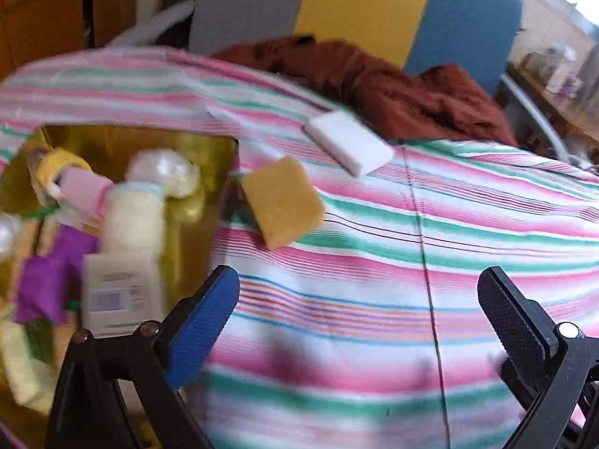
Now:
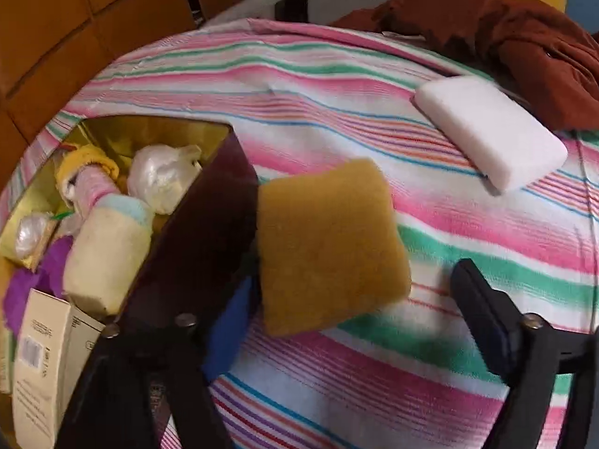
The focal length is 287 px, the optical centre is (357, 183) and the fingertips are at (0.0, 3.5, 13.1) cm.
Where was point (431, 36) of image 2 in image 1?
[312, 80]
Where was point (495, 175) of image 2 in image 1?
[353, 168]
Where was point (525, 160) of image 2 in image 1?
[369, 159]
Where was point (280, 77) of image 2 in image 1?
[213, 105]
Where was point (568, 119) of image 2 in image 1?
[396, 133]
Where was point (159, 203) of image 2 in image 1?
[171, 190]
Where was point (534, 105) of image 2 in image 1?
[377, 126]
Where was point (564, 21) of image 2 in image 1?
[400, 74]
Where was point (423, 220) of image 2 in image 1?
[321, 189]
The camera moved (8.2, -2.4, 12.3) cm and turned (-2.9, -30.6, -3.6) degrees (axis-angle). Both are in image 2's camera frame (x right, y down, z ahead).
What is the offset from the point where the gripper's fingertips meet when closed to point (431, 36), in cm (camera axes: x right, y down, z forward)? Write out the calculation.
Match in image 1: (312, 80)
Lens distortion: too large to triangulate
Estimated depth ≈ 24.5 cm
Right of the camera ≈ 7.2 cm
Down from the camera ≈ -14.2 cm
From the fingertips = (right, down, depth) − fingertips = (7.2, -14.2, 24.5) − (0.0, 3.5, 13.1) = (7.2, -17.7, 11.4) cm
If I closed now, would that point be between the fingertips? no
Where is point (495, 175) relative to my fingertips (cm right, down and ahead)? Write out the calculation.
Match in image 1: (353, 168)
Lens distortion: too large to triangulate
Estimated depth ≈ 14.1 cm
Right of the camera ≈ 7.4 cm
Down from the camera ≈ -0.4 cm
From the fingertips = (right, down, depth) − fingertips = (7.4, -0.4, 14.1) − (0.0, 3.5, 13.1) = (7.4, -3.9, 1.0) cm
If I closed now, would that point be between the fingertips? no
